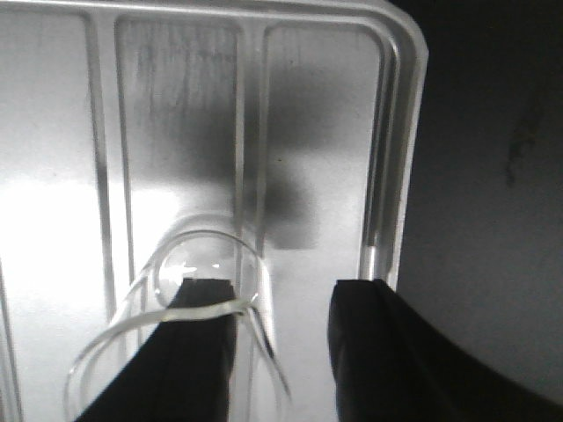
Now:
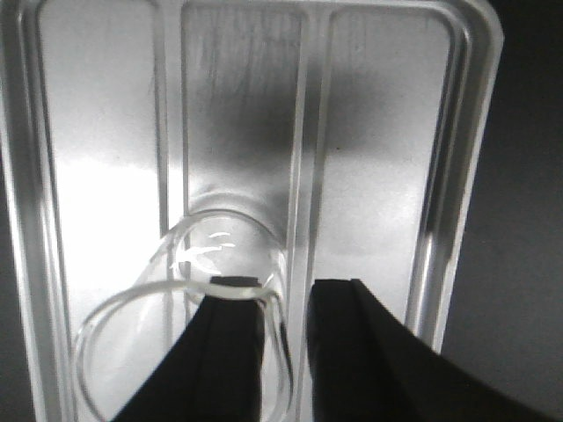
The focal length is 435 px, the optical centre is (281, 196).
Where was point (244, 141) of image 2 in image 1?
[185, 155]
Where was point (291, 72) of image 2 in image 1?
[229, 86]
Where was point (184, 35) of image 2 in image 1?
[119, 50]
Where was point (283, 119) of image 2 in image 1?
[223, 132]
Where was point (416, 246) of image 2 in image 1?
[360, 255]
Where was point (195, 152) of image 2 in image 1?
[136, 167]
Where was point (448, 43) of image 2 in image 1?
[378, 57]
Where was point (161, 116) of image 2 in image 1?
[98, 131]
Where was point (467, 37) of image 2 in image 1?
[395, 51]
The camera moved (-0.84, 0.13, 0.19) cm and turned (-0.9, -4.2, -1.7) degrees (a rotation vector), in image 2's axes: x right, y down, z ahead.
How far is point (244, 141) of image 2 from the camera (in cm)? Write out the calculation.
Match in image 1: (185, 155)
Lens distortion: small
With the camera's turn undone = (185, 155) rotated by (0.9, 4.2, 1.7) degrees = (219, 146)
Parallax in x = 219 - 244 = -25 px
Pixels from centre = 219 - 281 = -62 px
Depth = (focal length * move right - pixels from centre * move ahead) / parallax = (435 * (-0.84) - (-62) * 0.19) / (-25) = (-365.4 - (-11.78)) / (-25) = -353.62 / (-25) = 14.1 cm
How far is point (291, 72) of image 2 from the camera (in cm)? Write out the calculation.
Match in image 1: (229, 86)
Lens distortion: small
With the camera's turn undone = (229, 86) rotated by (0.9, 4.2, 1.7) degrees = (264, 78)
Parallax in x = 264 - 291 = -27 px
Pixels from centre = 264 - 281 = -17 px
Depth = (focal length * move right - pixels from centre * move ahead) / parallax = (435 * (-0.84) - (-17) * 0.19) / (-27) = (-365.4 - (-3.23)) / (-27) = -362.17 / (-27) = 13.4 cm
